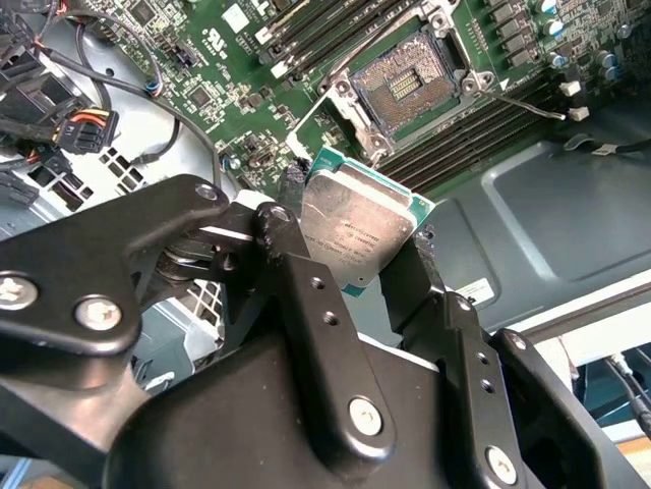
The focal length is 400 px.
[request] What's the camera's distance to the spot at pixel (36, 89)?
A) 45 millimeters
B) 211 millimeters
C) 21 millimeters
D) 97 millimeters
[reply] B)
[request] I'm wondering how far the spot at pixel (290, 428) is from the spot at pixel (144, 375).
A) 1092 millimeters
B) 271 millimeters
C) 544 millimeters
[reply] B)
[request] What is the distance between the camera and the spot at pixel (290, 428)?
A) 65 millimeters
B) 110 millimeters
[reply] A)
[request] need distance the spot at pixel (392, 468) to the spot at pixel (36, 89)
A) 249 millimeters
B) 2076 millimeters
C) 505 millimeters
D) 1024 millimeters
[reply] A)
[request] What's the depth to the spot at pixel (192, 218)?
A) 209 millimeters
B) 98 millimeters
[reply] B)
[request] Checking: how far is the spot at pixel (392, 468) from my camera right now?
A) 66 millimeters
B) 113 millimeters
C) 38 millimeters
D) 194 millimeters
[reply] A)
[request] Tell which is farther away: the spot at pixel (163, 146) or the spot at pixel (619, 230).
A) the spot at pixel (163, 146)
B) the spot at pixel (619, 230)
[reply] A)
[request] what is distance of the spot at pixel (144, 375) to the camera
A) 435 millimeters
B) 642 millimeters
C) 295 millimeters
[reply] C)
